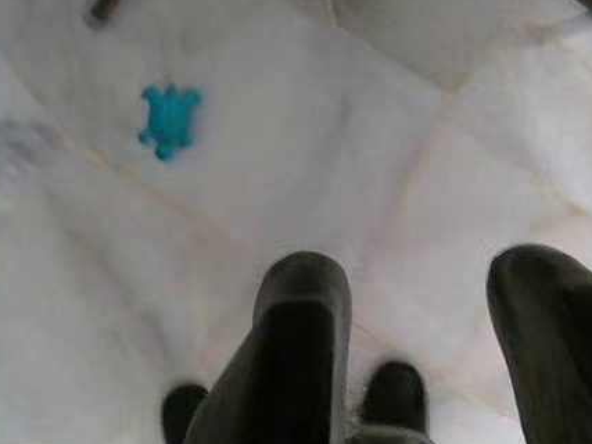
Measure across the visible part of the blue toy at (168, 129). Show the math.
Actual span ≈ 9.1 cm
Edge pixels: (167, 160), (171, 85)
Span in pixels = √((171 - 167)² + (160 - 85)²) = 75 px
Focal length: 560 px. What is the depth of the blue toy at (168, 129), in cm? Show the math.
Distance from the camera = focal length × actual span / span in pixels = 560 × 9.1 / 75 = 67.9 cm
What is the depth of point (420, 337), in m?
0.64
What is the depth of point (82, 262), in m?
0.68
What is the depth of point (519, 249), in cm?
9.7
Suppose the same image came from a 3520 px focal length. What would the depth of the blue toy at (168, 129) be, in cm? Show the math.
Distance from the camera = focal length × actual span / span in pixels = 3520 × 9.1 / 75 = 427.1 cm
